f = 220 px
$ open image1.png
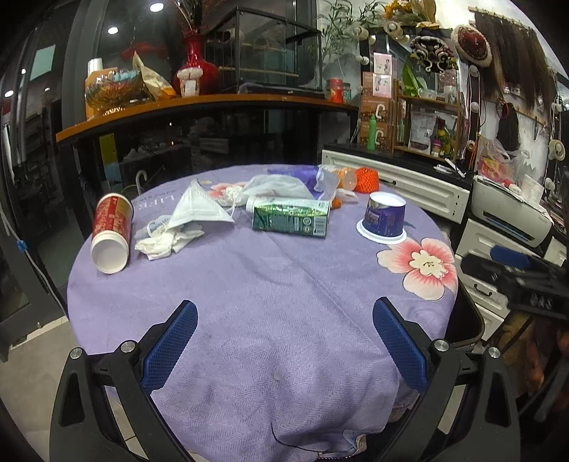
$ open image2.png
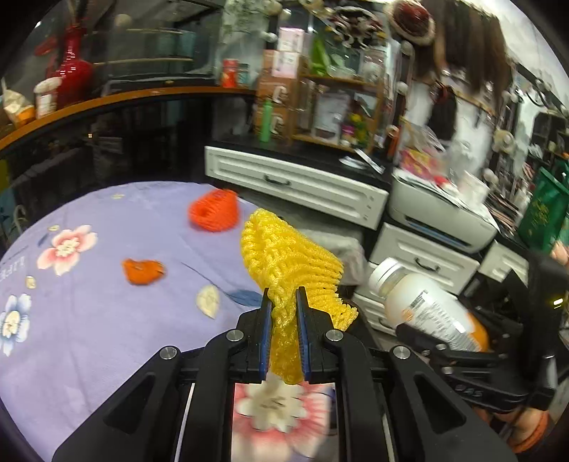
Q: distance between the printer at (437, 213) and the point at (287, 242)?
622 mm
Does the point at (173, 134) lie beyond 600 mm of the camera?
Yep
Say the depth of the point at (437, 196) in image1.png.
732 mm
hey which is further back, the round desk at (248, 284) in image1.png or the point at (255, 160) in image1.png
The point at (255, 160) in image1.png
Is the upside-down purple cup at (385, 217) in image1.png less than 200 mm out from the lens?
Nope
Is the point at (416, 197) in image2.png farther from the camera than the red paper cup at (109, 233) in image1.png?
Yep
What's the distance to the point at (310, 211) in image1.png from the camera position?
313 mm
